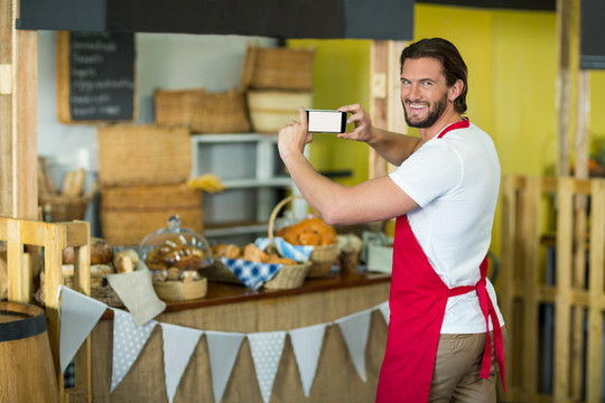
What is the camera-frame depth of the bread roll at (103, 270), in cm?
328.5
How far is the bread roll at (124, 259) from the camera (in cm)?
337.9
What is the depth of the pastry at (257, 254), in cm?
370.9
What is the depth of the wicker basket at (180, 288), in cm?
340.0
